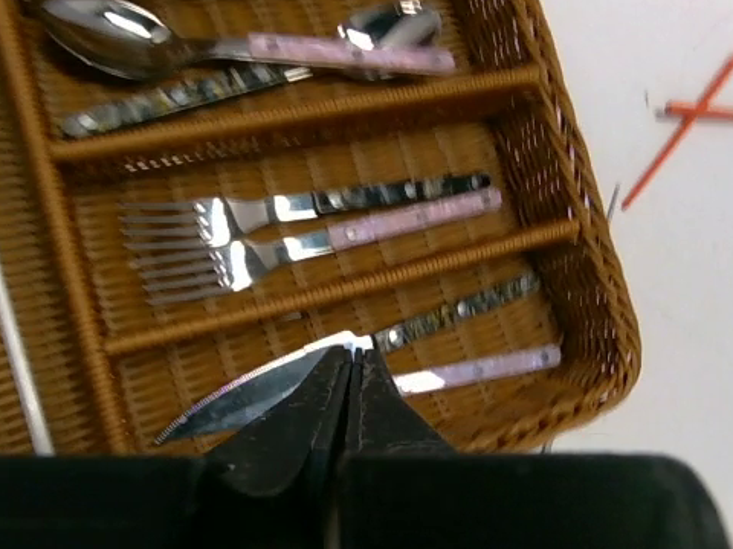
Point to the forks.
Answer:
(313,247)

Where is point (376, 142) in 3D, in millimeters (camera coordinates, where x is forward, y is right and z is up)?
(357, 6, 78)

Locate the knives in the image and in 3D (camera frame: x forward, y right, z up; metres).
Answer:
[463, 369], at (0.343, 0.056, -0.055)

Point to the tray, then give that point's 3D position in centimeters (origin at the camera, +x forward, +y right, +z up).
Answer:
(570,229), at (33.0, 11.3, 2.5)

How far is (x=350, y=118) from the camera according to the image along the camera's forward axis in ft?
1.018

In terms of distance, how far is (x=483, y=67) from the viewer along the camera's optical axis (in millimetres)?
374

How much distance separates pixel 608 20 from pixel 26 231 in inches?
16.38

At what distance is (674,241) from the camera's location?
1.436ft

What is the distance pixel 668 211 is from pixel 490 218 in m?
0.160

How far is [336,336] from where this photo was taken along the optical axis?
1.076ft

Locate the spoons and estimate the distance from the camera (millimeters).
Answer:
(249, 48), 318 millimeters

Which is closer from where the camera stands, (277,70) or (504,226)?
(277,70)

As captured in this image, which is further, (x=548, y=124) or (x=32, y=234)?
(x=548, y=124)

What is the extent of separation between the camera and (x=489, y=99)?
34.6 cm

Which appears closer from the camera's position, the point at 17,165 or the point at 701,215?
the point at 17,165

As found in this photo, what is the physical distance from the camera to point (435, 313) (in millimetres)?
342

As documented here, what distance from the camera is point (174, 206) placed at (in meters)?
0.311

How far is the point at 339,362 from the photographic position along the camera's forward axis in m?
0.130

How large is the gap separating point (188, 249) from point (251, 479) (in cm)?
25.4

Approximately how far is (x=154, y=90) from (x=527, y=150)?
0.697 feet

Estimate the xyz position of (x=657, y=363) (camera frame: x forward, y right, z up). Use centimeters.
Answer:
(41.4, 20.4, -6.3)
